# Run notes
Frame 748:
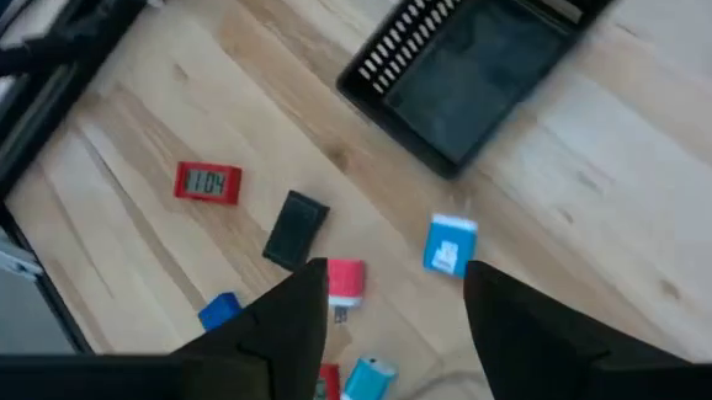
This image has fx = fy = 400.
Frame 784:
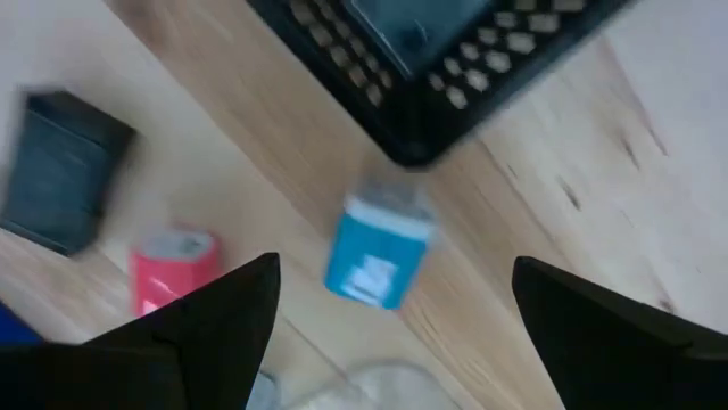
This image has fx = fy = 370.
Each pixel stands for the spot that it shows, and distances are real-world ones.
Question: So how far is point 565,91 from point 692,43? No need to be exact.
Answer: Roughly 42 millimetres

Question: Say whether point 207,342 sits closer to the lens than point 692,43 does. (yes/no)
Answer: Yes

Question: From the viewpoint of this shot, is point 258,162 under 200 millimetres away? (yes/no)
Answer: Yes

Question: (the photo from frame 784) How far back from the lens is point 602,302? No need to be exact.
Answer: Roughly 74 millimetres

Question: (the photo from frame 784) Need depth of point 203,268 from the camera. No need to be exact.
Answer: Roughly 146 millimetres

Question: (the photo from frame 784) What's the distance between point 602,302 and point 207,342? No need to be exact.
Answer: Roughly 77 millimetres

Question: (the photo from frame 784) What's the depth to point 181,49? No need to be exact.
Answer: Roughly 137 millimetres

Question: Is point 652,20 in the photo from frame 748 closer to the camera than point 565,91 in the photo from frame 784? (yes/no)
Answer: No

